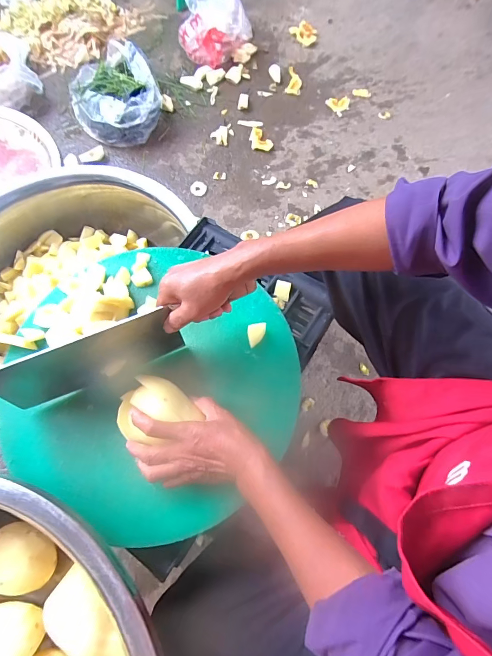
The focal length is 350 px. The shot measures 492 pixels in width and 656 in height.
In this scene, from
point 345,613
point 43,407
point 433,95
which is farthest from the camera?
point 433,95

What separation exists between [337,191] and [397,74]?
1.863 feet

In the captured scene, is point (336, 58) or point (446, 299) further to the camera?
point (336, 58)

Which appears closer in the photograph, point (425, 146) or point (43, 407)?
point (43, 407)

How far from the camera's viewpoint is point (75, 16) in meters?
1.31

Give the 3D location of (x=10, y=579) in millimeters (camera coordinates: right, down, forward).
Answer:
(-297, 317, 436)

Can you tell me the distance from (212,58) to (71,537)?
1445 mm

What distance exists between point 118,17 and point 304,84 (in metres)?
0.81

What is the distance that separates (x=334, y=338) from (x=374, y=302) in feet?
1.55

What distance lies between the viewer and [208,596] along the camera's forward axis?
0.45 meters

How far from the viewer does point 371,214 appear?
334mm

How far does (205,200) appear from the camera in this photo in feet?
3.44

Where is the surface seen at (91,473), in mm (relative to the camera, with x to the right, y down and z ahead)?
(-192, 181, 430)

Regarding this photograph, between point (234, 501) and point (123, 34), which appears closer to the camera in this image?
point (234, 501)

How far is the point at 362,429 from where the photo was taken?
53.9cm

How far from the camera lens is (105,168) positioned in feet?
2.39

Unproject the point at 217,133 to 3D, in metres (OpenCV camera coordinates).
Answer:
(-0.092, -0.630, 1.123)

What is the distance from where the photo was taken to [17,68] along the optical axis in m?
1.16

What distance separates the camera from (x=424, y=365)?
1.416ft

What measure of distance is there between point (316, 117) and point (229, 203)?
448 mm

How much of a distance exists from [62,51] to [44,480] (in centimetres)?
153.6

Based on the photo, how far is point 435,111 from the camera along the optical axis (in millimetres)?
1158

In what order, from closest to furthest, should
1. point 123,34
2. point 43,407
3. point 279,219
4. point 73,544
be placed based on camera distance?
1. point 73,544
2. point 43,407
3. point 279,219
4. point 123,34
